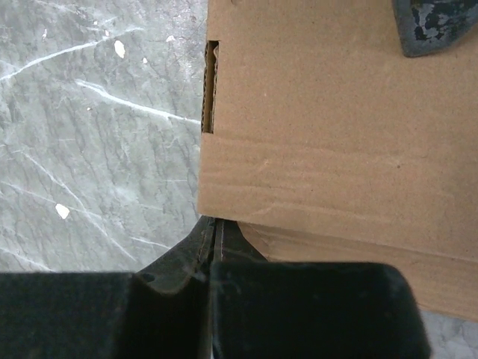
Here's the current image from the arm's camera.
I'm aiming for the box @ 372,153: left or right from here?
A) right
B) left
A
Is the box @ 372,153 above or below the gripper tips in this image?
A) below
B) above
B
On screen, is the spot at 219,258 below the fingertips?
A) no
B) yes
B
